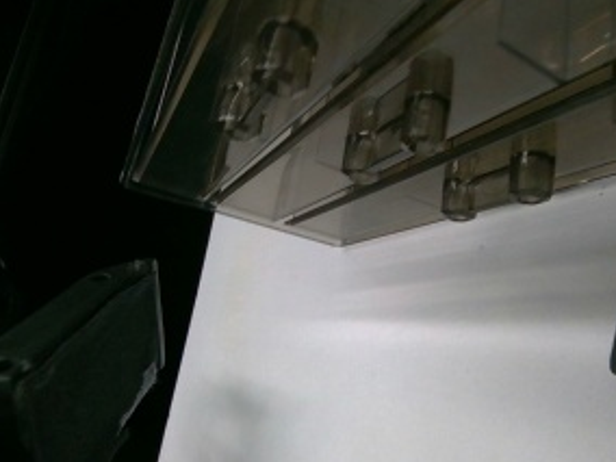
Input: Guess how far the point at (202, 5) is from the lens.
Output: about 90 millimetres
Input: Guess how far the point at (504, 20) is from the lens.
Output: about 76 millimetres
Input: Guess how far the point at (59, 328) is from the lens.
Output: about 64 millimetres
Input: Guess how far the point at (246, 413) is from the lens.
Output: about 309 millimetres
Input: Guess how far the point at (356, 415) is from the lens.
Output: about 191 millimetres
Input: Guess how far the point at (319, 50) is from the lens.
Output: about 93 millimetres
